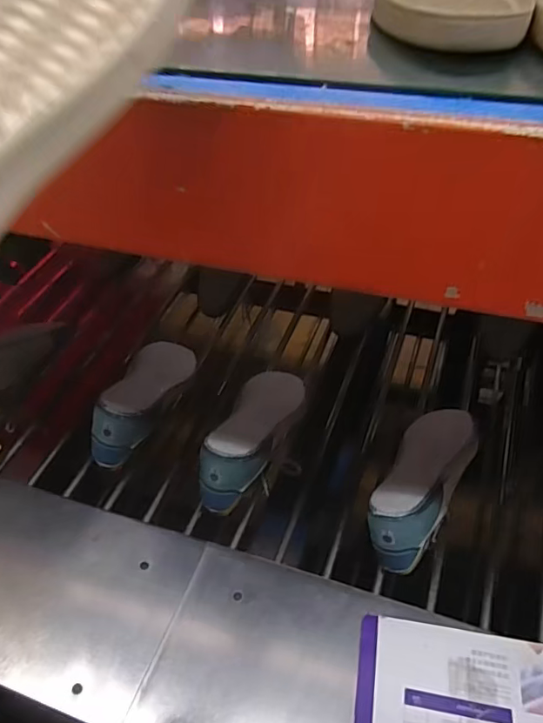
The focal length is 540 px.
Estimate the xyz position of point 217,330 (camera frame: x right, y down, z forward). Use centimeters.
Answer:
(-10.6, -4.7, 104.1)

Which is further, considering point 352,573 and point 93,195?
point 352,573

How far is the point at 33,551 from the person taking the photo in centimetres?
62.2

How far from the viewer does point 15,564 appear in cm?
60.3

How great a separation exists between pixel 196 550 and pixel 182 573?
0.115 ft

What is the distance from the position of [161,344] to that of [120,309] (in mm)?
274

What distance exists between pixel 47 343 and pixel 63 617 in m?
0.532

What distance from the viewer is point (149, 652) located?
1.714ft

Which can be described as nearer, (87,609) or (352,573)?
(87,609)

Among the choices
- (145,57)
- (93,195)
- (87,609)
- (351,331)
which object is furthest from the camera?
(351,331)

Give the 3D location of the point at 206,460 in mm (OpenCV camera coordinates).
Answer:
(-82, 128, 652)

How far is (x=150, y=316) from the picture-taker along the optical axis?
1.148 m

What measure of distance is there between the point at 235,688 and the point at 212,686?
0.024 m

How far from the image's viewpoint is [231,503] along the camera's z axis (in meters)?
0.680

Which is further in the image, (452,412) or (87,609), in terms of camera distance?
(452,412)

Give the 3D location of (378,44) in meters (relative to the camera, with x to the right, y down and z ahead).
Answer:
(0.073, -0.217, 0.446)

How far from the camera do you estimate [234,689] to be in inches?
19.59

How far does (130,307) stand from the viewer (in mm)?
1152

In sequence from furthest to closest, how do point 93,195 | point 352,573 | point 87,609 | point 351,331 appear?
1. point 351,331
2. point 352,573
3. point 87,609
4. point 93,195

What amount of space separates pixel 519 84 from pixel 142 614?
581 mm

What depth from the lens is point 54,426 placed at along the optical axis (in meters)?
0.982

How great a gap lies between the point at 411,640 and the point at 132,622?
0.308 metres

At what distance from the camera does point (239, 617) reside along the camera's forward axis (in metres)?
0.555
